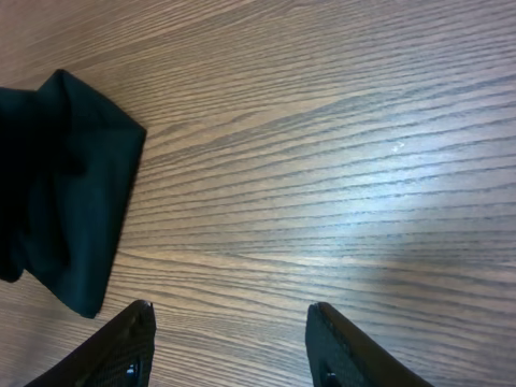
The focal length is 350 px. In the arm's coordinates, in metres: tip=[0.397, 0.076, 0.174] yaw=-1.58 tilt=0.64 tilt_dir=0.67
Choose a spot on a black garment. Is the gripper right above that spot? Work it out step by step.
Black garment: at (58, 170)
Where the gripper would land: (335, 252)
Offset right in the picture ≈ -0.292 m
Offset up in the picture ≈ 0.073 m
Picture right, in the arm's axes = (cos(yaw), sin(yaw)) = (cos(-1.58), sin(-1.58)) = (-0.009, -1.000)
Picture up, in the arm's axes = (-sin(yaw), cos(yaw)) = (1.000, -0.009)
Move = offset right × picture right + offset up × picture up = -0.292 × (-0.009, -1.000) + 0.073 × (1.000, -0.009) = (0.076, 0.291) m
Goal = tip + move = (0.397, 0.076) + (0.076, 0.291) = (0.473, 0.367) m
Distance to move = √(0.076² + 0.291²) = 0.301 m
Lined up (within 0.02 m)? 0.301 ≥ 0.02, so no
